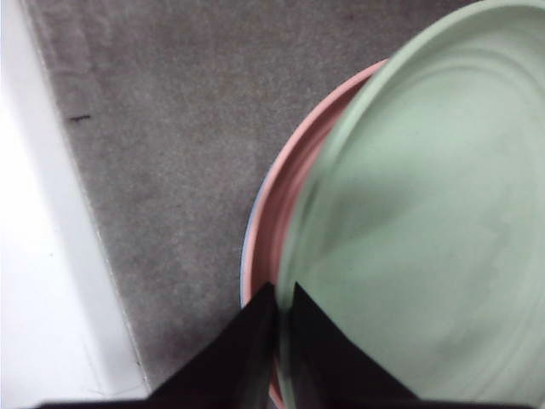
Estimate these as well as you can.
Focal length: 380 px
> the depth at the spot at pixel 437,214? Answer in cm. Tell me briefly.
Depth: 15.2 cm.
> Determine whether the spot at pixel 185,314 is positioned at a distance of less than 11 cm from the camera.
nope
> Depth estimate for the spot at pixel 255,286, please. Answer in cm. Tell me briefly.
The camera is 16.6 cm from the spot at pixel 255,286.
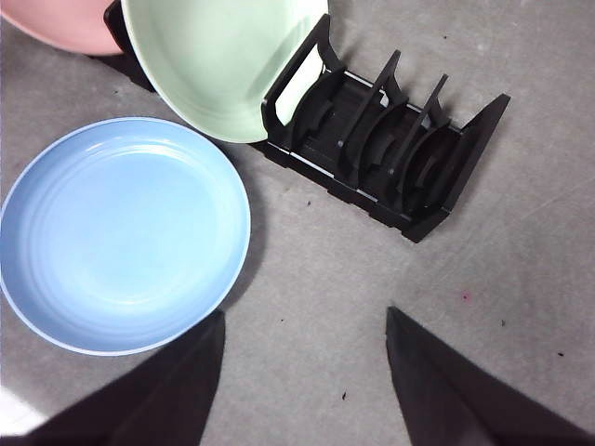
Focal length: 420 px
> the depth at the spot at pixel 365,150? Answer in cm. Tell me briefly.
Depth: 37.4 cm.
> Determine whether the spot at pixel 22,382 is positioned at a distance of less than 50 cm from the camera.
yep
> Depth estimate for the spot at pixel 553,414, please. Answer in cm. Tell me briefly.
The camera is 7.0 cm from the spot at pixel 553,414.
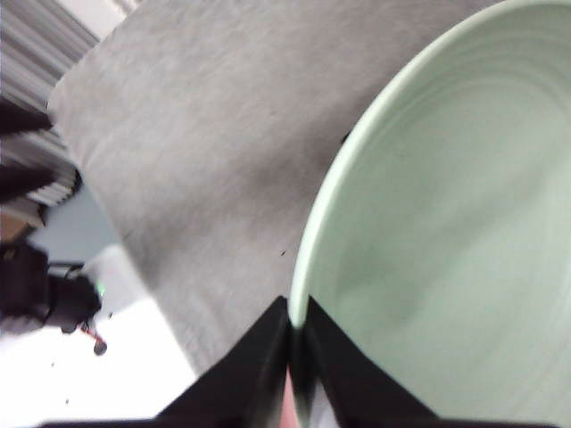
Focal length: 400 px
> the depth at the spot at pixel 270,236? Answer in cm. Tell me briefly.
Depth: 44.4 cm.
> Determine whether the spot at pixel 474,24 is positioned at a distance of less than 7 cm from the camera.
nope
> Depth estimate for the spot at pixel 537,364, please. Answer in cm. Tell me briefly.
The camera is 19.2 cm from the spot at pixel 537,364.
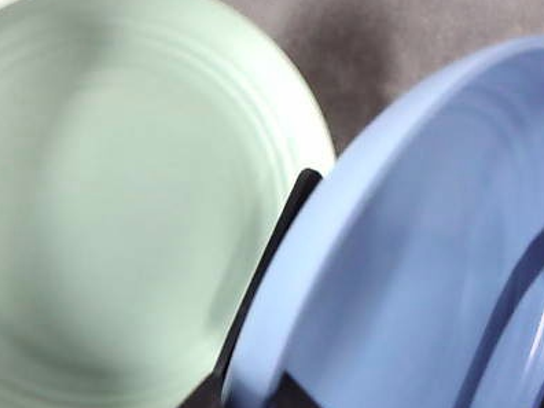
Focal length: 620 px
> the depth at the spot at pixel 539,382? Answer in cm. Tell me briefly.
Depth: 24.2 cm.
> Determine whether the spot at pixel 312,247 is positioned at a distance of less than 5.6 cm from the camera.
nope
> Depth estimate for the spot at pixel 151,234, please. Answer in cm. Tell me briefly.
The camera is 28.3 cm from the spot at pixel 151,234.
